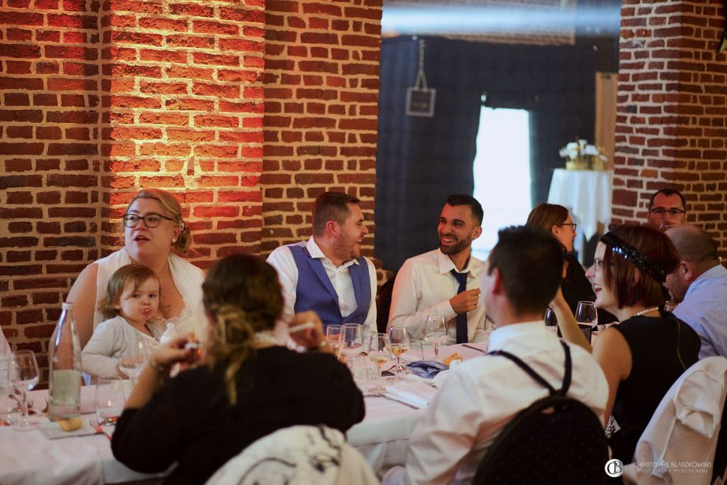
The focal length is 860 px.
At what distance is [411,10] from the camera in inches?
350

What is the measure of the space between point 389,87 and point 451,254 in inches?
175

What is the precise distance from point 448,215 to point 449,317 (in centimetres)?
58

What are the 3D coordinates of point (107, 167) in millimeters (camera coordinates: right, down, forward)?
(-1236, -363, 4168)

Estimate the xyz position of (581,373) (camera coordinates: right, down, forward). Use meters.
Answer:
(0.60, 0.36, 2.37)

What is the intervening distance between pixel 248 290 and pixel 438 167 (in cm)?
695

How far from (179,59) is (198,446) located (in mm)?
2666

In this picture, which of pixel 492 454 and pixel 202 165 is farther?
pixel 202 165

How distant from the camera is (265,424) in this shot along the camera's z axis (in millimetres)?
1961

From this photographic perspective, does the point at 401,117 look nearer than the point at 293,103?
No

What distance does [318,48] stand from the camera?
15.9 ft

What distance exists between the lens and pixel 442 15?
9.10 m

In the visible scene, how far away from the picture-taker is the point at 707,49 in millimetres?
6469

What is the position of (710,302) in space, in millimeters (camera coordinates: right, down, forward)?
(1615, 277, 4012)

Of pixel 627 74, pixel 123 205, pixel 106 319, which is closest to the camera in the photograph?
pixel 106 319

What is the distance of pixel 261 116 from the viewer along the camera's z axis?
450cm

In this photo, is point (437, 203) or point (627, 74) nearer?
point (627, 74)

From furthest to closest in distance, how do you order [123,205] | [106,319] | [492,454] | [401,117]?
[401,117] → [123,205] → [106,319] → [492,454]

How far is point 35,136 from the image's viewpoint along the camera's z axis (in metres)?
4.12

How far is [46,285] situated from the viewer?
4.22 metres

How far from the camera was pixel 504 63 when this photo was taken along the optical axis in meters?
9.18

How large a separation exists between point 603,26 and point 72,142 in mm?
7062

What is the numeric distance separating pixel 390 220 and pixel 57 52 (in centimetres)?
506
